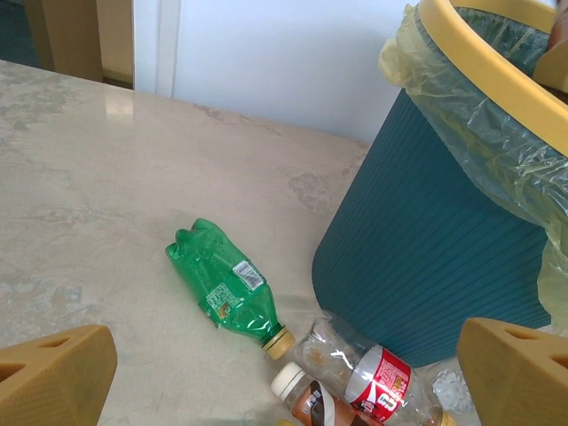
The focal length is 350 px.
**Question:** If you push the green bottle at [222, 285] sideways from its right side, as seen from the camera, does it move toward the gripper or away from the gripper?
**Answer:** away from the gripper

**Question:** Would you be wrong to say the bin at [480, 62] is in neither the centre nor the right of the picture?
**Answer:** yes

